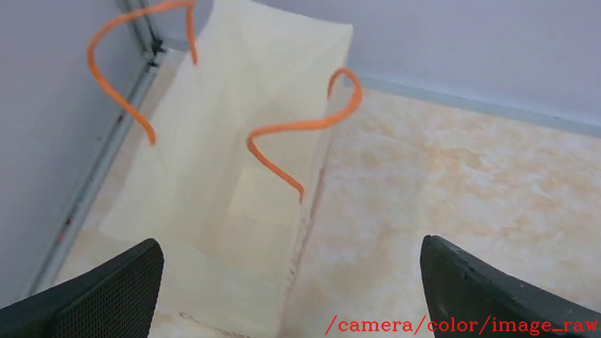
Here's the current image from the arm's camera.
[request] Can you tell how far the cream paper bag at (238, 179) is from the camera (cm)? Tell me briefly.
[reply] Roughly 58.4 cm from the viewpoint.
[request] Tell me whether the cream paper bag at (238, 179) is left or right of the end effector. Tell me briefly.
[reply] Going by the photo, left.
